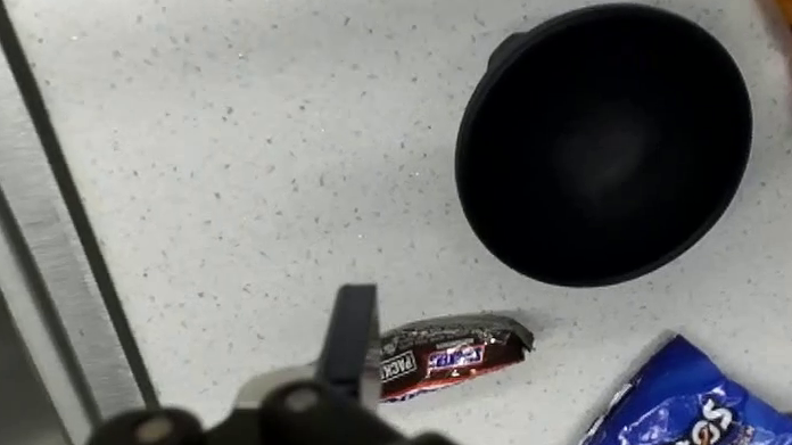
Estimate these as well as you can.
the black bowl width, estimated	11.8 cm
